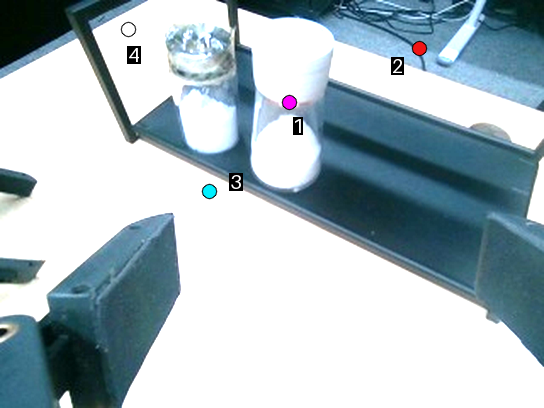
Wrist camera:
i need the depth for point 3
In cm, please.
About 35.9 centimetres
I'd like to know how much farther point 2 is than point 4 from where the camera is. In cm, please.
About 120.7 centimetres
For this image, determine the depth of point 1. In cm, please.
About 26.1 centimetres
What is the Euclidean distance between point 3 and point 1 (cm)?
About 13.5 centimetres
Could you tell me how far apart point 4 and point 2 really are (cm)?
About 159.8 centimetres
